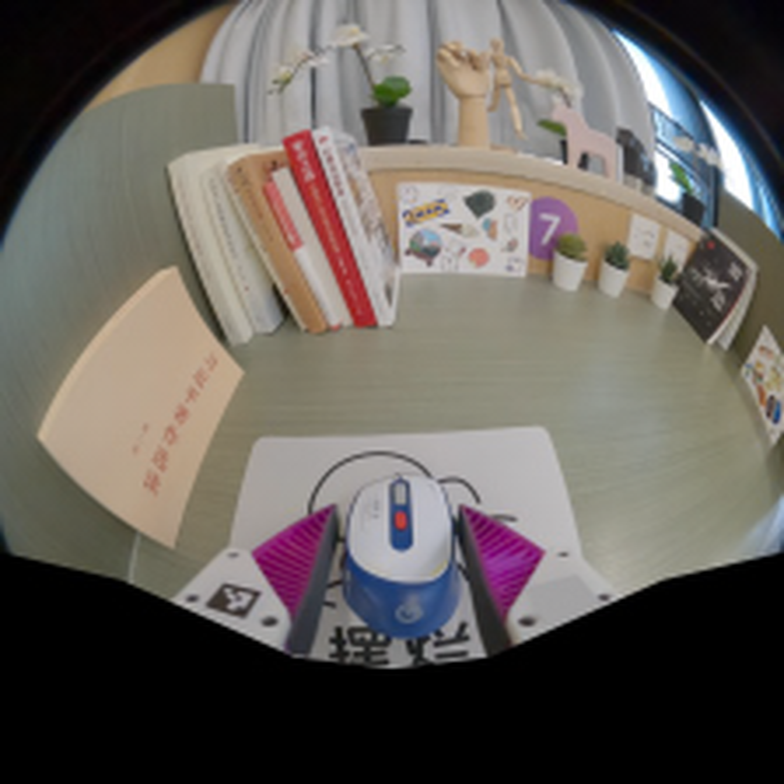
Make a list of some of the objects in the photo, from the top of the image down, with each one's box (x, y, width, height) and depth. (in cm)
- white book: [312, 126, 87, 200]; 24.7 cm
- red book: [284, 130, 94, 196]; 21.5 cm
- white book: [168, 147, 84, 199]; 26.2 cm
- beige book: [224, 147, 105, 185]; 22.1 cm
- white book: [203, 164, 81, 168]; 30.5 cm
- white book: [273, 168, 81, 158]; 32.0 cm
- small potted cactus: [553, 234, 35, 56]; 39.2 cm
- small potted cactus: [598, 242, 32, 56]; 38.7 cm
- white mouse pad: [231, 427, 350, 126]; 21.7 cm

